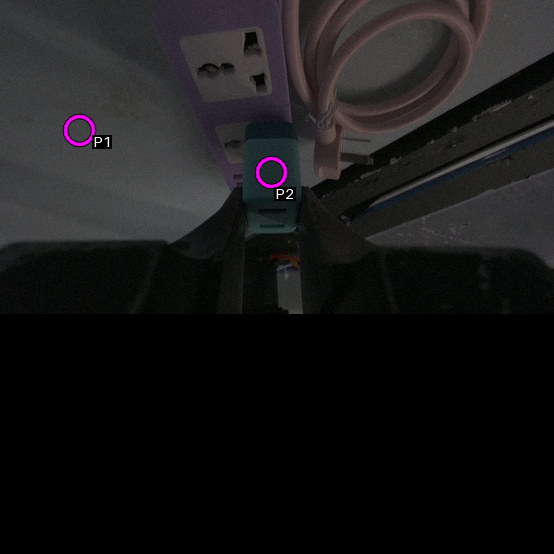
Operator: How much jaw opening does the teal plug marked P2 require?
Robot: 2.6 centimetres
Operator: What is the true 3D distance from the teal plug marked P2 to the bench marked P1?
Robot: Around 14.5 centimetres, point to point.
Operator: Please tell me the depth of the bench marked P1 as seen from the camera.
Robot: 18.6 centimetres or so.
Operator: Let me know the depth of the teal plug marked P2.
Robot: Estimated at 12.6 centimetres.
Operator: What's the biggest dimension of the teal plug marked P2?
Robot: Roughly 5.6 centimetres at its longest.
